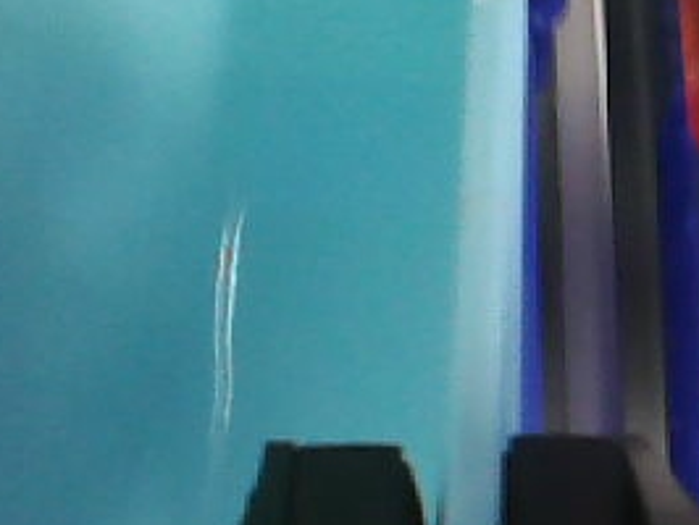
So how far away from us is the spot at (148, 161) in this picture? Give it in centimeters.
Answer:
Approximately 22 cm
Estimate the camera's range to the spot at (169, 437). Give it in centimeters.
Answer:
Approximately 23 cm
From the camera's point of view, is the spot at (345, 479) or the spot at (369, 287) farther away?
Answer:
The spot at (369, 287)
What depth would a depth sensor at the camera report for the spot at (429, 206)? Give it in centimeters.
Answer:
Approximately 24 cm
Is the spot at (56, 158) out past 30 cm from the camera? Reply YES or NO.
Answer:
NO
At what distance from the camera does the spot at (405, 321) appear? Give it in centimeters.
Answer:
Approximately 23 cm
